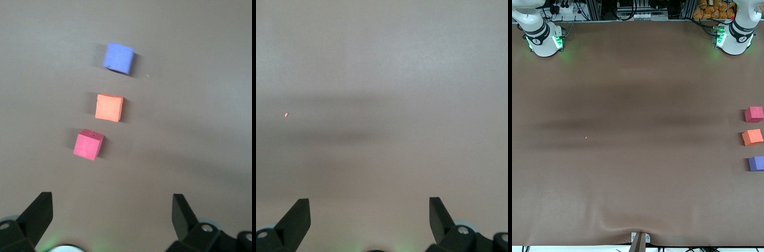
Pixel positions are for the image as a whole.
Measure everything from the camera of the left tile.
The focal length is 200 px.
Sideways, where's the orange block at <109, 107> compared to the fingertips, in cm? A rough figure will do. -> For the orange block at <109, 107>: 3 cm left.
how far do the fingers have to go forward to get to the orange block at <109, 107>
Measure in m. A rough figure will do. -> Looks like 0.36 m.
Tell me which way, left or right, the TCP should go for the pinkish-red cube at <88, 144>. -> Hmm, left.
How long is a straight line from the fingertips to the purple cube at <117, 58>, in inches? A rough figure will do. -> Around 16 in to the purple cube at <117, 58>.
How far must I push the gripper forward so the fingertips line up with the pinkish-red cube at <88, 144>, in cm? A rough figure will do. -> I'd say 37 cm.
